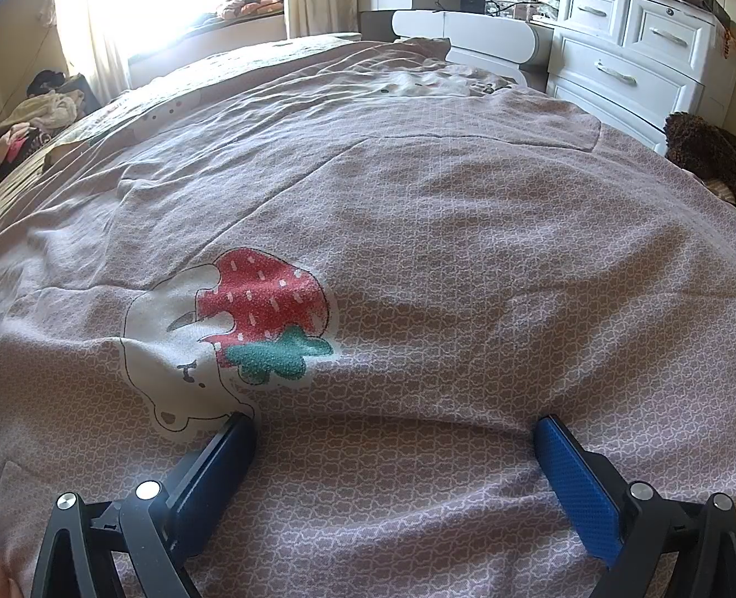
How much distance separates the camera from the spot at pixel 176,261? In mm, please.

133 millimetres

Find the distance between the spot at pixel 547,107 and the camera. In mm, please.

223 millimetres

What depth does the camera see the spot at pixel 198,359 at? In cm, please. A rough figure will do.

9 centimetres

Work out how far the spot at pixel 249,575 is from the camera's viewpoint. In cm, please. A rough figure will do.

6 centimetres

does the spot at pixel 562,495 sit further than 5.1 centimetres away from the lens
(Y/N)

Y

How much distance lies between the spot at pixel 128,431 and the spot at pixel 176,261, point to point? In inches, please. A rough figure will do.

3 inches

